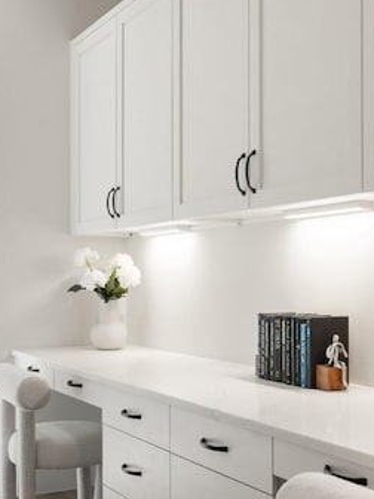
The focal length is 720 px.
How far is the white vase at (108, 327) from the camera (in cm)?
358.6
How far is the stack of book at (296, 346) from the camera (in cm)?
235.9
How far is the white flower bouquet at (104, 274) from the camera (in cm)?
354.3
